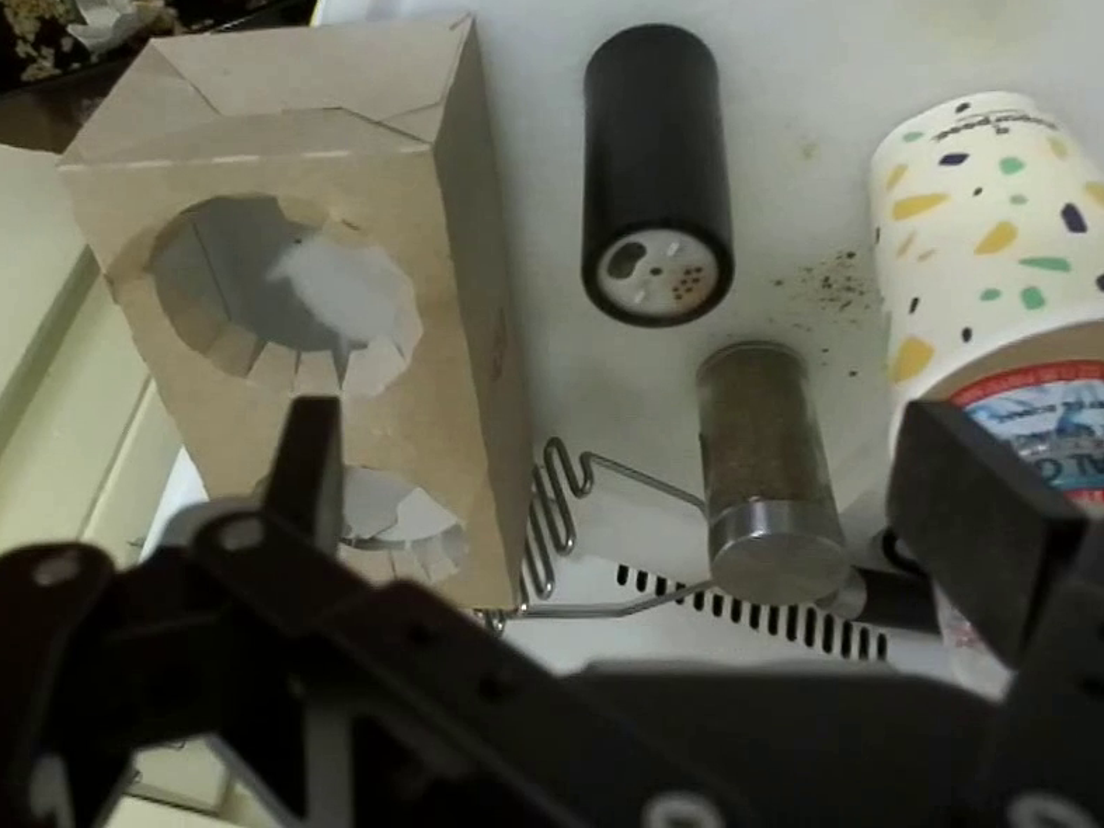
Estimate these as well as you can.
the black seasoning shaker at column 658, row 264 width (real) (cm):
4
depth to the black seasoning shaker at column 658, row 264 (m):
0.26
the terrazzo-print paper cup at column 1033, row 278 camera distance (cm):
24
